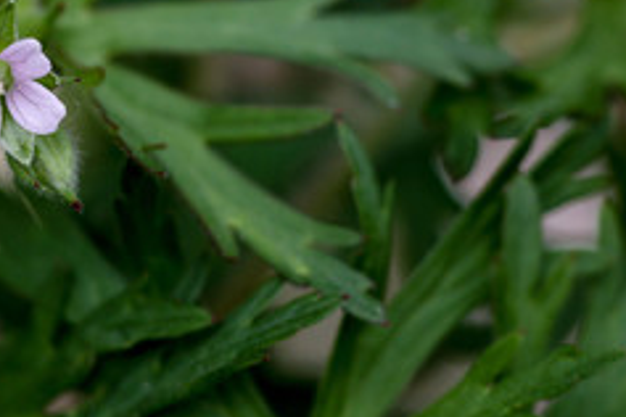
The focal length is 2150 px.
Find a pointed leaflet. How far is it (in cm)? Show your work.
Location: (289, 32)
Edge pixels: (67, 22), (500, 54)
Apparent span = sqrt((500 - 67)^2 + (54 - 22)^2) = 434 px
True span: about 3.0 cm
Distance = focal length * true span / apparent span = 2150 * 3.0 / 434 = 14.9 cm
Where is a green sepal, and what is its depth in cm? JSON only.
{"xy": [43, 162], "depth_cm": 13.3}
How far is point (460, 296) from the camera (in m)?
0.144
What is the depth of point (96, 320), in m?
0.139
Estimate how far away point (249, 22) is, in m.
0.150
